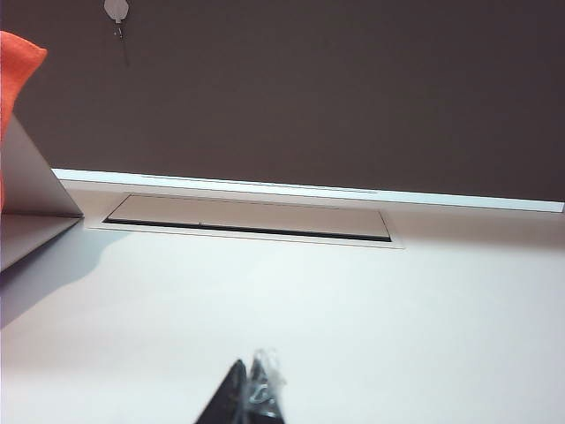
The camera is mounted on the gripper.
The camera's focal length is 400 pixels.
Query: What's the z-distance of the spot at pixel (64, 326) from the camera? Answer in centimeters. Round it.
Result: I'd say 34 cm.
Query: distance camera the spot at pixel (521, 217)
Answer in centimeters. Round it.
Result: 61 cm from the camera.
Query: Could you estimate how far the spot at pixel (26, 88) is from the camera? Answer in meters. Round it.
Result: 0.57 m.
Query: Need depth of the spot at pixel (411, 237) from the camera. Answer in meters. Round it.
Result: I'd estimate 0.53 m.
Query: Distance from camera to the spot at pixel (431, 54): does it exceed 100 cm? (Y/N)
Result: N
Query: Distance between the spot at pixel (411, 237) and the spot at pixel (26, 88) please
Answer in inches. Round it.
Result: Close to 23 in.
